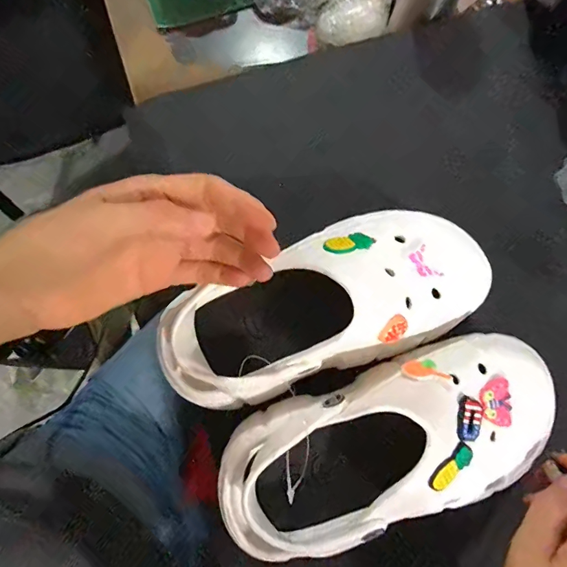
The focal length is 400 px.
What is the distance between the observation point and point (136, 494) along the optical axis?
1.482 feet

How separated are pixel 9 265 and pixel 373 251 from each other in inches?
8.34

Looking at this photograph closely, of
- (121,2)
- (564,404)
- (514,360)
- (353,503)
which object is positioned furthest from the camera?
(121,2)

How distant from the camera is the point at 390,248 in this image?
0.281m

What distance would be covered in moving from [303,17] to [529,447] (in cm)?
58.1

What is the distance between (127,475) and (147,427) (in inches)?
2.15

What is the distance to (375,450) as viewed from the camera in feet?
0.831

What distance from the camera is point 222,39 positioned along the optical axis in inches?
22.39

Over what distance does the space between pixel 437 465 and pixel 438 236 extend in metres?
0.154

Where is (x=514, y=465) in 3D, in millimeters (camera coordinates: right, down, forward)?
(156, 123, 268)

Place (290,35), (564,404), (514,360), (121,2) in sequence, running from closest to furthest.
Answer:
1. (514,360)
2. (564,404)
3. (290,35)
4. (121,2)

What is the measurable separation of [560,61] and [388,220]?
0.876ft

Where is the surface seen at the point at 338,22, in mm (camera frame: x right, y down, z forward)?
(68, -324, 494)

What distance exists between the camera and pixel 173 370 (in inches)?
10.68

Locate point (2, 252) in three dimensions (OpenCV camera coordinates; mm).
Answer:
(-134, -15, 190)

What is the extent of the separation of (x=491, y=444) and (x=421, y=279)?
116 mm

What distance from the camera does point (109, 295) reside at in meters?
0.233

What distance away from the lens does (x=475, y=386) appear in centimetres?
25.7

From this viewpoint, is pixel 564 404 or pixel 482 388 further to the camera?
pixel 564 404

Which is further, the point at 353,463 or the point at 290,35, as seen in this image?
the point at 290,35

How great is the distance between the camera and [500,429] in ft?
0.850

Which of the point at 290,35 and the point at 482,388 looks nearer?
the point at 482,388

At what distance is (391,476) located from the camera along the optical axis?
0.241 m
